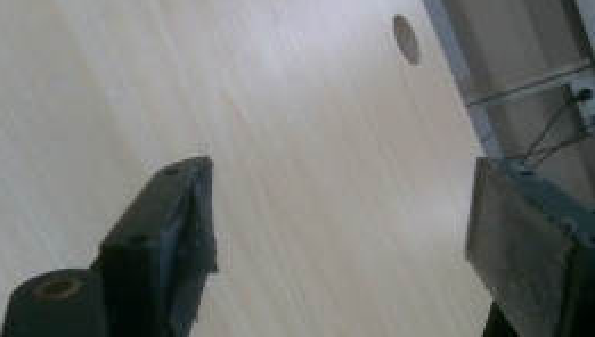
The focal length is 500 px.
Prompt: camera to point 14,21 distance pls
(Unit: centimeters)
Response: Around 17.6 centimeters

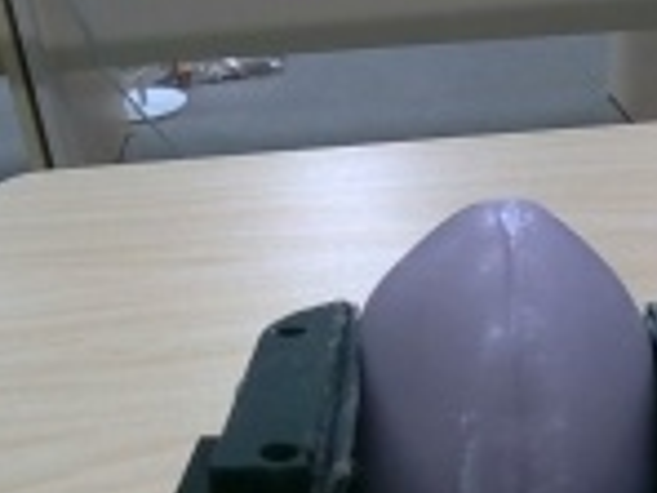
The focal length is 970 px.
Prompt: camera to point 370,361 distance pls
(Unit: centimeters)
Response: Around 9.4 centimeters

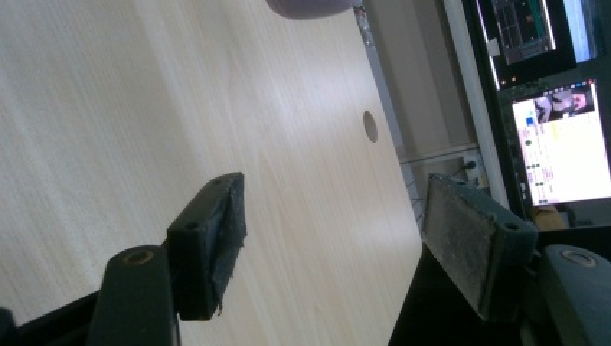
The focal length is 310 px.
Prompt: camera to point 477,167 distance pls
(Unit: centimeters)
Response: Around 175.1 centimeters

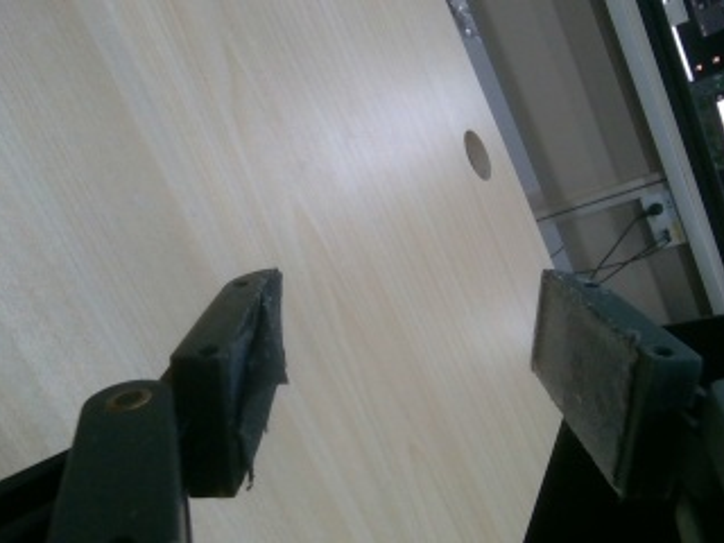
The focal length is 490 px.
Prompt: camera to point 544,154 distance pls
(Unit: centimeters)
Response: Around 184.6 centimeters

